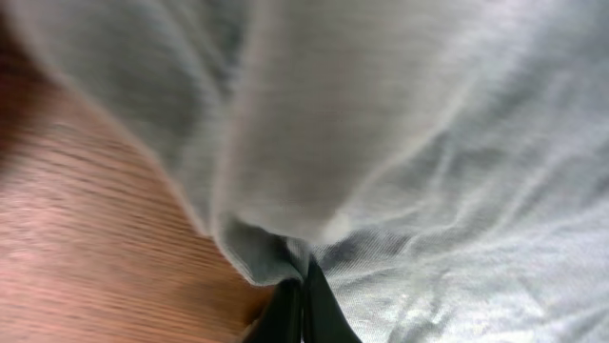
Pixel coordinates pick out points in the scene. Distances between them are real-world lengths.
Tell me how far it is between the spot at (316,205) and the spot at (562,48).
The distance is about 78 mm.
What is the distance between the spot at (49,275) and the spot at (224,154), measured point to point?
roughly 64 mm
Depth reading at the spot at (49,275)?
90 mm, roughly.
